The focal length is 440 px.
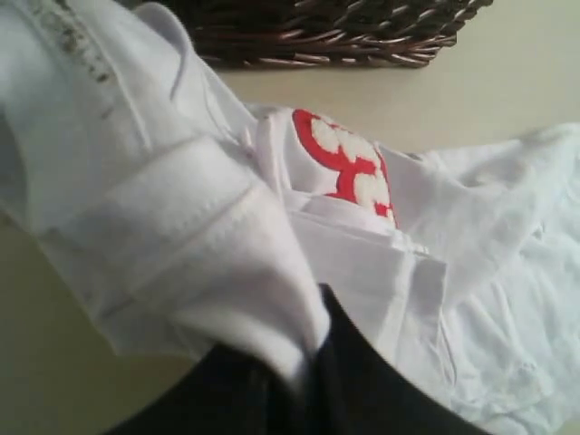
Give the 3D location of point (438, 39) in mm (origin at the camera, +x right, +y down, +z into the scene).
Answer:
(131, -138, 393)

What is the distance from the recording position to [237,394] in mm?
68

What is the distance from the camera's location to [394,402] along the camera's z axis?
66 millimetres

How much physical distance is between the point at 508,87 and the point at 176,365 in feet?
1.486

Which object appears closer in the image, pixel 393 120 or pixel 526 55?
pixel 393 120

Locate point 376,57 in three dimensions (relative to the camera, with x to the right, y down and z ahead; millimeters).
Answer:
(73, -116, 372)

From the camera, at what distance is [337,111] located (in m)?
0.343

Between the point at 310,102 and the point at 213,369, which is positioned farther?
the point at 310,102

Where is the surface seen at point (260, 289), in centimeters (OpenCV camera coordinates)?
(-0.6, 2.0, 9.5)

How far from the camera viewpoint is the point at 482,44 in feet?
1.663

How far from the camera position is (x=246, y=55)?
29.9 centimetres

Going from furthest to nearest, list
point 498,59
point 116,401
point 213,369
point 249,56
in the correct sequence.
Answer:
point 498,59
point 249,56
point 116,401
point 213,369

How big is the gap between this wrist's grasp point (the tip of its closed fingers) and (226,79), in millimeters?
220

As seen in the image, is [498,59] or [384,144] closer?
[384,144]

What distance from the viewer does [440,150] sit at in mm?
375

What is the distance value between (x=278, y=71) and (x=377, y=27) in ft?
0.264

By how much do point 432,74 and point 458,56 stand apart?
0.202ft

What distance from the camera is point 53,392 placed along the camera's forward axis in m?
0.184

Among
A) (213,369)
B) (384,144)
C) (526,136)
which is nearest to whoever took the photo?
(213,369)

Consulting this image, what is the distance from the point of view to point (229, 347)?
0.086 m

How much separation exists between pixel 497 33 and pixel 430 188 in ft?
1.047

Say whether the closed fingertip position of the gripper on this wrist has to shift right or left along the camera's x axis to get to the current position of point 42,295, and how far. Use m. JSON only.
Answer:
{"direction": "left", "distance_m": 0.109}

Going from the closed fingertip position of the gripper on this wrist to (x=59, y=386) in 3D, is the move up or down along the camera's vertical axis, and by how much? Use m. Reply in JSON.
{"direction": "down", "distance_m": 0.046}

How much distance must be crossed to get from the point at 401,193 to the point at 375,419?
0.272 m

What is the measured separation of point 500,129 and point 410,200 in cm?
18.3

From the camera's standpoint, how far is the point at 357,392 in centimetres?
6.9

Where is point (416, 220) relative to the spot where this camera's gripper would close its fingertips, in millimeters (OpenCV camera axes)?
(90, -15, 200)
